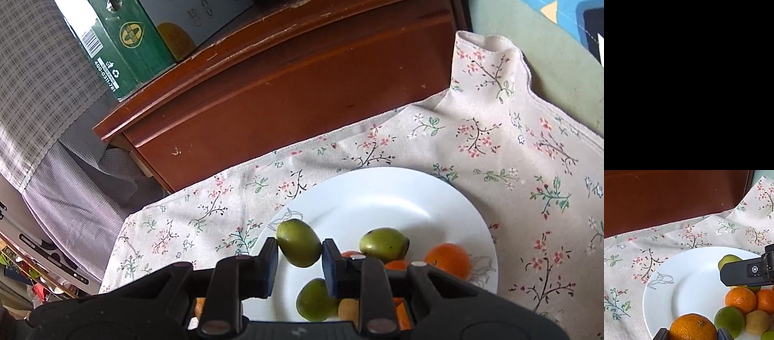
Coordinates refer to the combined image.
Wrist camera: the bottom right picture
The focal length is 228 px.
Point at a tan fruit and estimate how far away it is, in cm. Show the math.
Position in the image: (757, 321)
Edges: (757, 336), (759, 310)
Span in pixels = √((759 − 757)² + (336 − 310)²) = 26 px
Physical span ≈ 2.6 cm
Distance from the camera = focal length × physical span / span in pixels = 228 × 2.6 / 26 = 22.8 cm
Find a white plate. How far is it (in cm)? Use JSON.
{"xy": [689, 287], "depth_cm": 26.8}
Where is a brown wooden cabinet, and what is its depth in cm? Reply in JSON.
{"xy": [609, 189], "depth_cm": 26.2}
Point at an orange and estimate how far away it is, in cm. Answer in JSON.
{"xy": [692, 336], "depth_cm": 14.2}
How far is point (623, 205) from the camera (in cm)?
29.0
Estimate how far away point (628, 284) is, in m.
0.27
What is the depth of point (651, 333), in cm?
20.2
